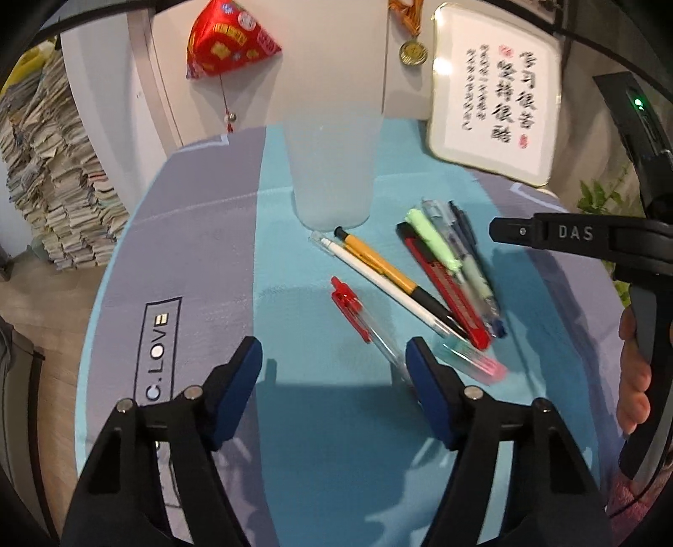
> Estimate the distance from the camera to the framed calligraphy sign at pixel column 496, row 88. A rough figure will do. Say it as you would aloud.
Nine inches
> Which lies at a shorter distance from the camera: point column 268, row 126 or the frosted cup at pixel column 332, row 168?
The frosted cup at pixel column 332, row 168
> What's the distance from my viewpoint to point column 419, row 440? A rough figure will do. Say it as you would aloud.
Five inches
> Could you estimate how far the orange pen at pixel column 378, row 262 is from the camera? A rough figure will do. Say it as you would aloud.
Seven inches
> Camera-to-red pen at pixel column 361, row 322 range? A rough figure will do. Say it as you would aloud.
Seven inches
> Along the viewing direction, how far away is point column 198, row 298? A rough figure will do. Say it as you would aloud.
Seven inches
> Where along the depth axis is point column 346, row 123, counting from the camera? A rough figure will do. Say it as you would aloud.
Six inches
> Which lies at a shorter distance from the camera: point column 145, row 307 or point column 373, row 379?
Point column 373, row 379
